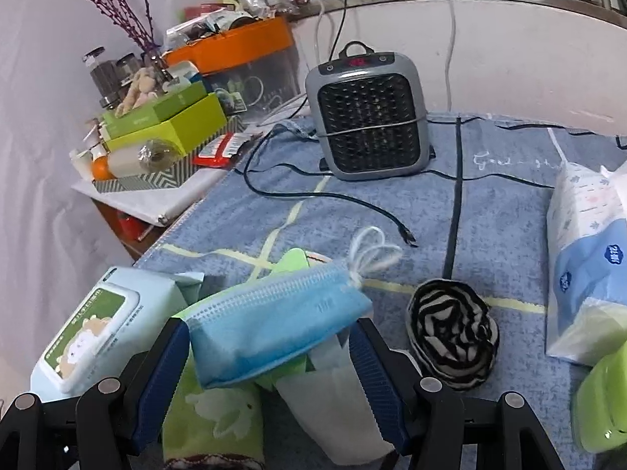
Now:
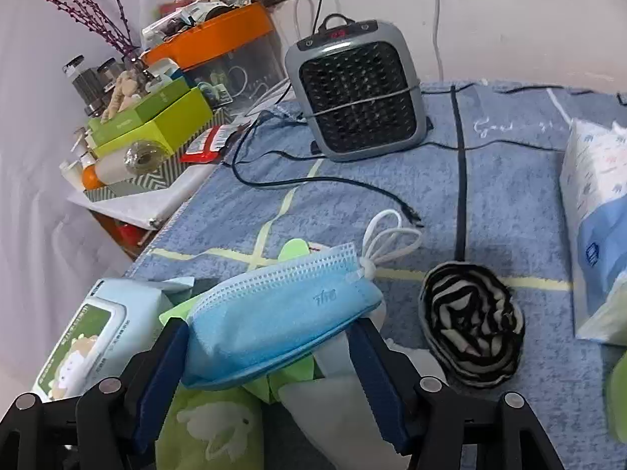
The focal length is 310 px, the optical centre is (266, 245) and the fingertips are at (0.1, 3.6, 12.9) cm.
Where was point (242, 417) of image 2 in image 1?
[246, 402]
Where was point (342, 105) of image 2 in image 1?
[353, 129]
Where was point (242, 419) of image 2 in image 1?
[246, 404]
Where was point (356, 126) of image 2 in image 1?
[364, 149]
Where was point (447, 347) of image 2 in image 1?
[428, 352]
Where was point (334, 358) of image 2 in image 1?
[326, 355]
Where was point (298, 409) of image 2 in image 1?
[293, 399]
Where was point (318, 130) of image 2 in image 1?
[328, 149]
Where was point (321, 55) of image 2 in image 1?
[340, 81]
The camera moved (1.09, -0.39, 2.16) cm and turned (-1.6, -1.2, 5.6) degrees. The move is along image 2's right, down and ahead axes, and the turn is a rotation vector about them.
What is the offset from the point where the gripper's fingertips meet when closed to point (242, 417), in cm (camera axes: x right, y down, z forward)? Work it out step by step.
In image 1: (246, 402)
Lens distortion: too large to triangulate
Estimated depth ≈ 13.5 cm
Right of the camera ≈ -1.2 cm
Down from the camera ≈ 8.4 cm
From the fingertips = (right, down, depth) - fingertips = (-1.2, 8.4, 13.5) - (0.1, 3.6, 12.9) = (-1.3, 4.8, 0.6) cm
Between the fingers? no
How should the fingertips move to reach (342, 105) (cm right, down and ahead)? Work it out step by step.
In image 1: (353, 129)
Lens distortion: too large to triangulate
Estimated depth ≈ 25.3 cm
Right of the camera ≈ 6.9 cm
Down from the camera ≈ -12.6 cm
From the fingertips = (right, down, depth) - fingertips = (6.9, -12.6, 25.3) - (0.1, 3.6, 12.9) = (6.8, -16.2, 12.4) cm
Between the fingers? no
